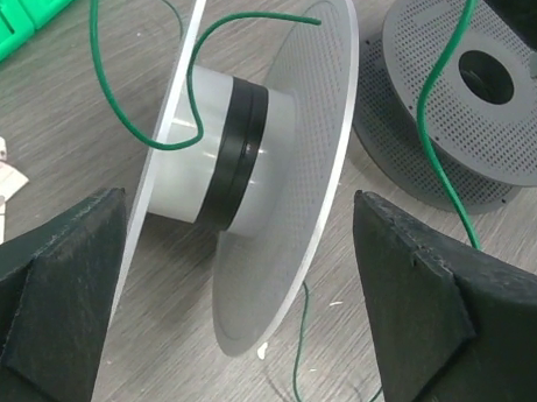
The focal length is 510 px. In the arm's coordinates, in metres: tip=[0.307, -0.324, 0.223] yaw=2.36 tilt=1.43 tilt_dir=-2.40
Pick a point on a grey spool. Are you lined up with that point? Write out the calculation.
Grey spool: pixel (382, 118)
Where the gripper would land if lowered straight down: (149, 335)
Gap right in the image ~ 0.177 m
Gap up in the image ~ 0.180 m
Image right, in the arm's axes = (cos(yaw), sin(yaw)) = (cos(2.36), sin(2.36)) = (-0.710, 0.704)
Image up, in the arm's axes = (-sin(yaw), cos(yaw)) = (-0.704, -0.710)
Move = gap right * image right + gap up * image up = 0.177 * (-0.710, 0.704) + 0.180 * (-0.704, -0.710) = (-0.252, -0.003) m
New position = tip + move = (0.307, -0.324) + (-0.252, -0.003) = (0.055, -0.327) m
Length of the move = sqrt((-0.252)**2 + (-0.003)**2) = 0.252 m
Lined up (within 0.02 m)? 0.252 >= 0.02, so no
